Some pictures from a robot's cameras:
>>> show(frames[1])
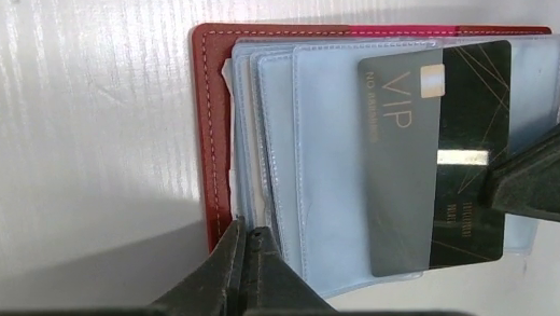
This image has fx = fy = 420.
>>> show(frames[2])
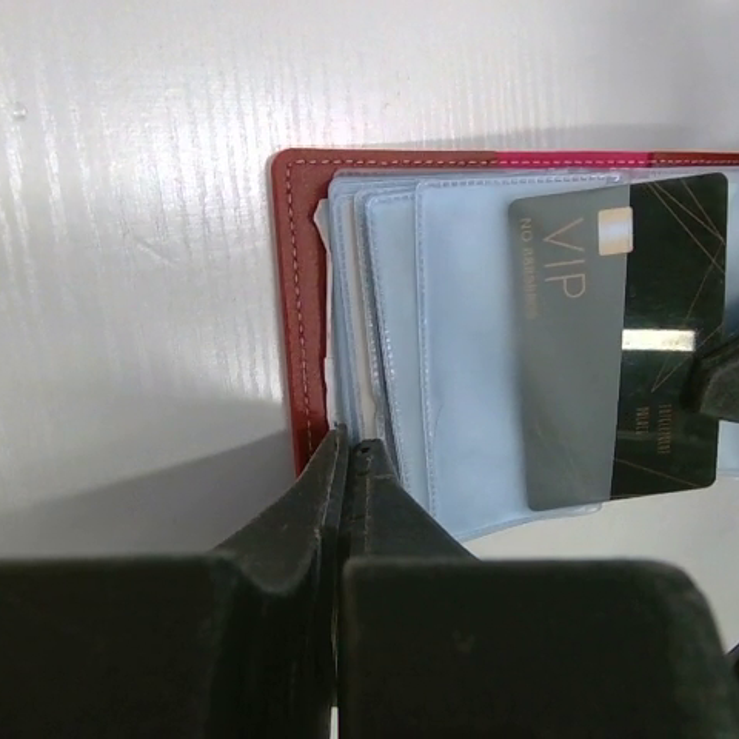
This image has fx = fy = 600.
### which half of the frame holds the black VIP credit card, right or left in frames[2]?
Right

